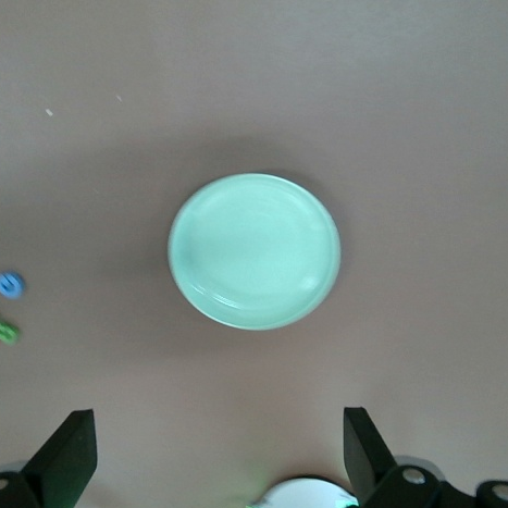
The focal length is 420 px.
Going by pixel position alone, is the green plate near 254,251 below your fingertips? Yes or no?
No.
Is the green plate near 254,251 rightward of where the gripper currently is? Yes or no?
Yes.
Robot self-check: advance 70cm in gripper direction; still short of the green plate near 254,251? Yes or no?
No.
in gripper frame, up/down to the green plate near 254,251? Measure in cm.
Approximately 3.2cm up.
